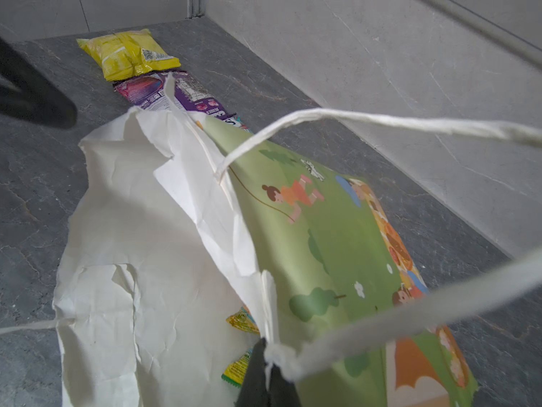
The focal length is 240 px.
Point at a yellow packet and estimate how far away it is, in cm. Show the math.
Location: (127, 53)
Edge pixels: (125, 31), (132, 76)
Span in pixels = sqrt((132 - 125)^2 + (76 - 31)^2) = 46 px
True span: about 8.1 cm
Depth = focal length * true span / span in pixels = 240 * 8.1 / 46 = 42.3 cm
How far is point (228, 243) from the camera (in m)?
0.11
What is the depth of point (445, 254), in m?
0.40
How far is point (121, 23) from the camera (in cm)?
58.7
